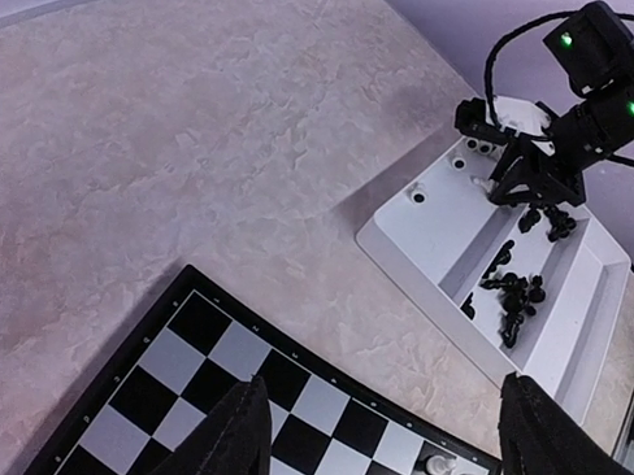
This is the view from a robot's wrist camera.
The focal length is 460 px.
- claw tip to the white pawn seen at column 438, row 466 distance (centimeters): 24.1
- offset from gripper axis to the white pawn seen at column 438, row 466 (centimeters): right 4.1, down 21.8
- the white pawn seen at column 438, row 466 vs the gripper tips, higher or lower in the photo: lower
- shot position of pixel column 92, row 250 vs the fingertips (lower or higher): higher
